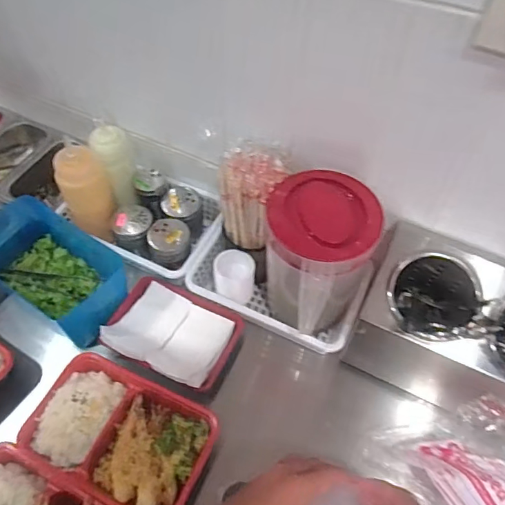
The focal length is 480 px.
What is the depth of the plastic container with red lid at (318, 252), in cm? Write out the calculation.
Opposite edges: (320, 169), (320, 331)
Physical size ≈ 21.1 cm
Size in pixels = 331 - 169 = 162 px
Distance = focal length * physical size / size in pixels = 480 * 21.1 / 162 = 62.5 cm
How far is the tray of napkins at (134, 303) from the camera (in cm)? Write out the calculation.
Opposite edges: (120, 306), (230, 358)
Physical size ≈ 17.2 cm
Size in pixels = sqrt((230 - 120)^2 + (358 - 306)^2) = 122 px
Distance = focal length * physical size / size in pixels = 480 * 17.2 / 122 = 67.7 cm
